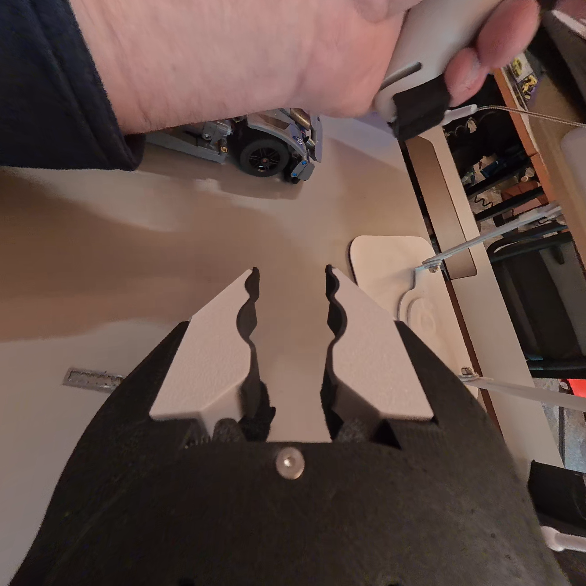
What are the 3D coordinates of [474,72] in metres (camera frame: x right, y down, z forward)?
(0.079, -0.096, 0.107)

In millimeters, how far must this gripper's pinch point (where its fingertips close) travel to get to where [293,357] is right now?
84

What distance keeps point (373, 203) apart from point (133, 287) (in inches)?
10.91

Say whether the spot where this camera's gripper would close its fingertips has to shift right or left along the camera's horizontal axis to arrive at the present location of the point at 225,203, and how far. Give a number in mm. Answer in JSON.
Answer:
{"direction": "left", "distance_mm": 57}

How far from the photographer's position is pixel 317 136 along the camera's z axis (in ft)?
0.764

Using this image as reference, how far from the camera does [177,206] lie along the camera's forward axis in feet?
0.602

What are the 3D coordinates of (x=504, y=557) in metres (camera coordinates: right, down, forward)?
(0.033, 0.042, 0.039)

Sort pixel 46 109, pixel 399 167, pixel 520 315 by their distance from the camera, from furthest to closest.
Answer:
1. pixel 520 315
2. pixel 399 167
3. pixel 46 109

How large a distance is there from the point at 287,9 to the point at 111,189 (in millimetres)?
150

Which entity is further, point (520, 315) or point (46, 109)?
point (520, 315)

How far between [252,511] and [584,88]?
10.57 inches

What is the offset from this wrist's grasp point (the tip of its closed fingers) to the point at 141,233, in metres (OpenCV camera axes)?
(-0.103, -0.025, 0.014)

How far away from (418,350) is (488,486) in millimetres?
37

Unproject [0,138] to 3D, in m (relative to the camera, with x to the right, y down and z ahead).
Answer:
(-0.090, -0.047, 0.075)

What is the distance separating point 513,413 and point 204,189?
0.498m

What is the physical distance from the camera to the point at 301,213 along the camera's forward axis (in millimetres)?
245

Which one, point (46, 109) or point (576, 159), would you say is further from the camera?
point (576, 159)

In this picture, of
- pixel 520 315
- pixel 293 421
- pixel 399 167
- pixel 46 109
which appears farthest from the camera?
pixel 520 315

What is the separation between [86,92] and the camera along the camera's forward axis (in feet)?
0.224

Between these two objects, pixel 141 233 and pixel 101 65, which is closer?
pixel 101 65

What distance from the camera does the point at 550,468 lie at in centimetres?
32.9

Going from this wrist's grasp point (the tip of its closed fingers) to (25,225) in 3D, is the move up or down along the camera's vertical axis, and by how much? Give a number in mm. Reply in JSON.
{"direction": "up", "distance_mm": 23}

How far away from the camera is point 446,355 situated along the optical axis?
0.294 m

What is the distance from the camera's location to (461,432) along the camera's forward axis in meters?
0.059

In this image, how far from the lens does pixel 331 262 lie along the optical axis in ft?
0.821

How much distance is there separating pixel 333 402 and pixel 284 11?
12.0 centimetres

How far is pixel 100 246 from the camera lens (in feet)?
0.503
